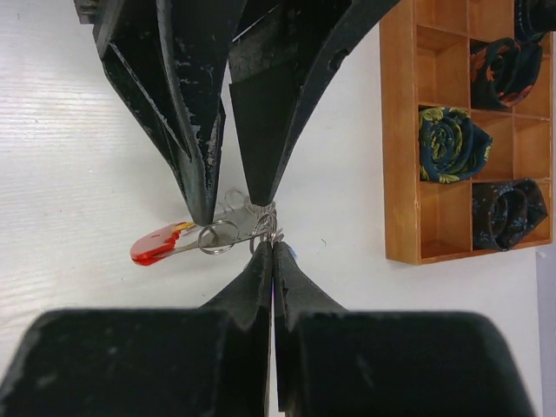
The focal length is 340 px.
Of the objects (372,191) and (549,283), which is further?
(549,283)

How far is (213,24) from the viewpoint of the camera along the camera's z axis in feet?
0.263

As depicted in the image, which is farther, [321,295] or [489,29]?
[489,29]

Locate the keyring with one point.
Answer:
[217, 236]

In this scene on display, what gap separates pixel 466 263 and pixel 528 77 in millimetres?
242

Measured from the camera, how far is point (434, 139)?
0.376 meters

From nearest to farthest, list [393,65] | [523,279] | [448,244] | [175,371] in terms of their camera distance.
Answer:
1. [175,371]
2. [393,65]
3. [448,244]
4. [523,279]

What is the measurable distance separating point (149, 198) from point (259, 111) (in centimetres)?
17.9

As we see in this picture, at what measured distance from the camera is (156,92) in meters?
0.121

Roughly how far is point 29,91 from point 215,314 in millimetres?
298

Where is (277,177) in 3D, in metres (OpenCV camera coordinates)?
(0.000, -0.014, 0.151)

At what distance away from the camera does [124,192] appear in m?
0.280

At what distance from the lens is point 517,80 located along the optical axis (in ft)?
1.302

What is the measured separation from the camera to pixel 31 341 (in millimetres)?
31

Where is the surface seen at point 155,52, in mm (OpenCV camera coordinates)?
(-43, -55, 119)

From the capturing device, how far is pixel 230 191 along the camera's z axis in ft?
1.041

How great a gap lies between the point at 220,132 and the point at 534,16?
49.3cm

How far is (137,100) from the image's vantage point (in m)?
0.137
